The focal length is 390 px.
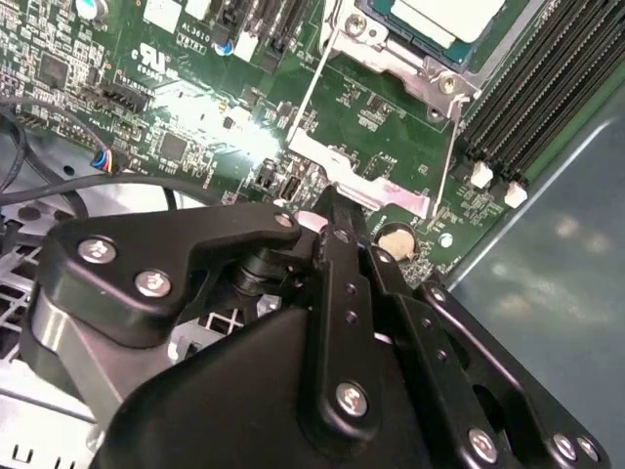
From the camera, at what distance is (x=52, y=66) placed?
0.169m

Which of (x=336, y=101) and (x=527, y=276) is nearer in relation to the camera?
(x=336, y=101)

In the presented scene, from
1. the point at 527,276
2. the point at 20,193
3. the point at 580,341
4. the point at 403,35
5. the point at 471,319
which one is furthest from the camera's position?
the point at 580,341

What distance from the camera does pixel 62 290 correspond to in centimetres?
6.4

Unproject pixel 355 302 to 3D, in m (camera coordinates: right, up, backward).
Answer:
(0.010, -0.016, -0.089)

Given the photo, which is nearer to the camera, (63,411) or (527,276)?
(63,411)

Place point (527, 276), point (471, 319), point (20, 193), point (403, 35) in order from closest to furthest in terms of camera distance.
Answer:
point (471, 319) → point (403, 35) → point (20, 193) → point (527, 276)

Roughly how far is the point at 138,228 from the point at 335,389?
0.166ft

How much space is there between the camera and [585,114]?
0.174 meters

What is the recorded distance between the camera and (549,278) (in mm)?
203

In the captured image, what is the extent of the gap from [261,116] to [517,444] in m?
0.154

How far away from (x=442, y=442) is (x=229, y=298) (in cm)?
6.3

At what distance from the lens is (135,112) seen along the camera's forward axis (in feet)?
0.583

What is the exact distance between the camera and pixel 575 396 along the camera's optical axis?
266 millimetres

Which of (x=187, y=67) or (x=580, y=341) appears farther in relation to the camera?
(x=580, y=341)

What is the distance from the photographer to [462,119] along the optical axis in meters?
0.177

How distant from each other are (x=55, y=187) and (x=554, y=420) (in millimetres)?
208

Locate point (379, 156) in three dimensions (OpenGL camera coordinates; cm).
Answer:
(3.3, 3.7, -18.8)

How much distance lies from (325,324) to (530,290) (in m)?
0.175

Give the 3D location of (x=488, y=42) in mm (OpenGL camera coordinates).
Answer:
(74, 79, -160)

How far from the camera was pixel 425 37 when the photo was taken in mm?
156

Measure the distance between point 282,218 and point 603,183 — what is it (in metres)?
0.148

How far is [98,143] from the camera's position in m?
0.170
